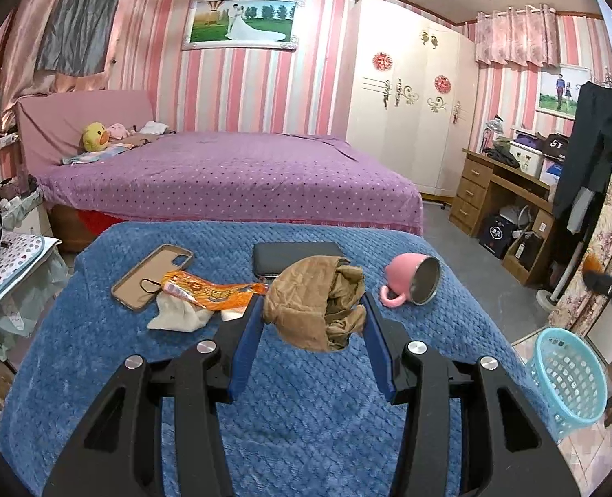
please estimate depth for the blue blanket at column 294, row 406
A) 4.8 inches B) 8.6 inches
B
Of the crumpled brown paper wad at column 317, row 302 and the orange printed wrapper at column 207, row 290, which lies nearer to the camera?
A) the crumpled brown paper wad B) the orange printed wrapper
A
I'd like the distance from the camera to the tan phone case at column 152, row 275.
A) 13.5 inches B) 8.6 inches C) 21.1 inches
A
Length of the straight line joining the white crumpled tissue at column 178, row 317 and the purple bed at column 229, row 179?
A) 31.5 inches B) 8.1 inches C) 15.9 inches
A
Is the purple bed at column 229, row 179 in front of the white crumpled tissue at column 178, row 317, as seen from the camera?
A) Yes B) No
B
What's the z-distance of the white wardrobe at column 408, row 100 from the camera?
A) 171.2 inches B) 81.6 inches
B
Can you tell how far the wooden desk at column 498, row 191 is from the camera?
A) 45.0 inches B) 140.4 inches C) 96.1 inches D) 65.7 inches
D
